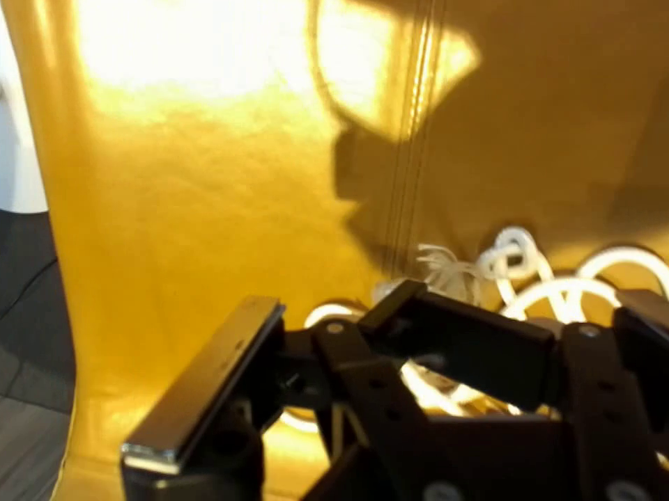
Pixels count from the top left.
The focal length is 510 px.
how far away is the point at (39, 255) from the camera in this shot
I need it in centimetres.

The point at (39, 255) sits about 126.9cm away.

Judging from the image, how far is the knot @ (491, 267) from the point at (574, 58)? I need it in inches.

approx 4.1in

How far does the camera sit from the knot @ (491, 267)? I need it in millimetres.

It's about 269mm away.

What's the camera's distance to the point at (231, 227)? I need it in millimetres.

Maybe 297mm.

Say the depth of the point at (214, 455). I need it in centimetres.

It's roughly 8.8cm from the lens.

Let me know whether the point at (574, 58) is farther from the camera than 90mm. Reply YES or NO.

YES.

